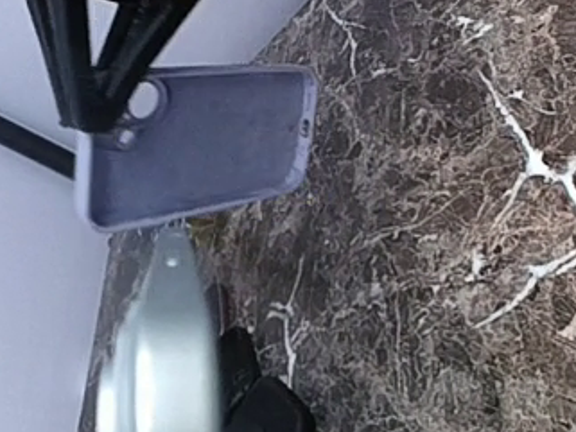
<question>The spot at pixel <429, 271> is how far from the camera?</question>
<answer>approximately 37.1 cm</answer>
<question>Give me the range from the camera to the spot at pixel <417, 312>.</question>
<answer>approximately 36.5 cm</answer>
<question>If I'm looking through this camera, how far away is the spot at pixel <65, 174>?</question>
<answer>approximately 94.6 cm</answer>
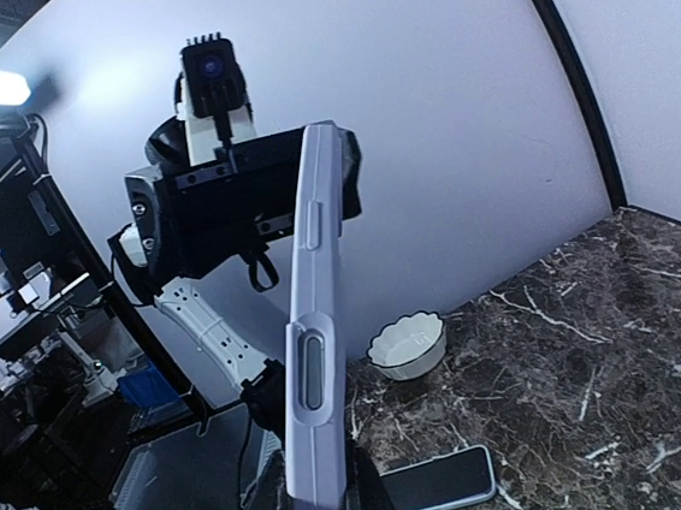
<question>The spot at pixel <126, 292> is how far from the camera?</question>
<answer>approximately 74.0 cm</answer>
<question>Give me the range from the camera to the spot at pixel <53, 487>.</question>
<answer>approximately 201.0 cm</answer>
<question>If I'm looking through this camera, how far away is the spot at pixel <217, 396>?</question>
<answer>approximately 83.1 cm</answer>
